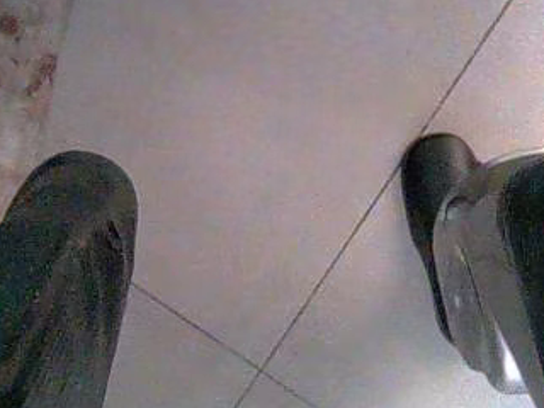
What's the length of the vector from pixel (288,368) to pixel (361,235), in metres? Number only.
0.148
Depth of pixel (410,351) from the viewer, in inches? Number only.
25.1
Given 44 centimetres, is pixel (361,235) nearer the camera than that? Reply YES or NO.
NO
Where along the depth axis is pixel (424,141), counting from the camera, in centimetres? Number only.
59.3
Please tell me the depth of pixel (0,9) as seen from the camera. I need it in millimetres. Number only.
647
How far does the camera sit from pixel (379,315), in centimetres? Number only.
63.6
